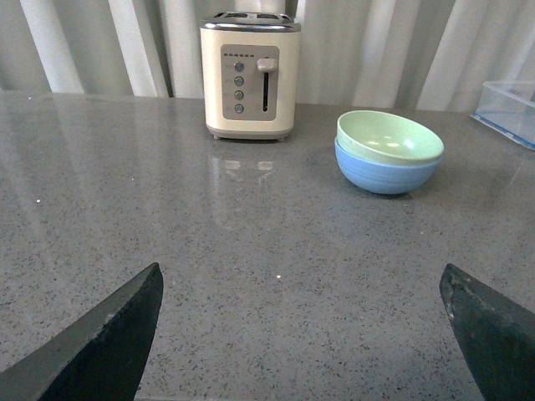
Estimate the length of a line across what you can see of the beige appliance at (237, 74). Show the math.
Physical size ≈ 14.3 cm
Edge pixels: (203, 74), (296, 76)
Apparent size = sqrt((296 - 203)^2 + (76 - 74)^2) = 93 px
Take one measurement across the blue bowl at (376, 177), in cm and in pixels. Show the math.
Physical size ≈ 11.1 cm
Edge pixels: (338, 162), (427, 179)
Apparent size = sqrt((427 - 338)^2 + (179 - 162)^2) = 91 px
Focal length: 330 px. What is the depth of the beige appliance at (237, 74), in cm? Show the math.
Distance = focal length * physical size / apparent size = 330 * 14.3 / 93 = 50.7 cm
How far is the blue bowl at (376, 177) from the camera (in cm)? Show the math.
Distance = focal length * physical size / apparent size = 330 * 11.1 / 91 = 40.3 cm
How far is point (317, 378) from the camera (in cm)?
22.7
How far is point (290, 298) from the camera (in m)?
0.285
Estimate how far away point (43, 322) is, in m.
0.255
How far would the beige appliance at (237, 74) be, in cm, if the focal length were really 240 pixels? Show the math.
Distance = focal length * physical size / apparent size = 240 * 14.3 / 93 = 36.9 cm
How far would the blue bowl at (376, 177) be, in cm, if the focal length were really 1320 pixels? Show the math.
Distance = focal length * physical size / apparent size = 1320 * 11.1 / 91 = 161.0 cm
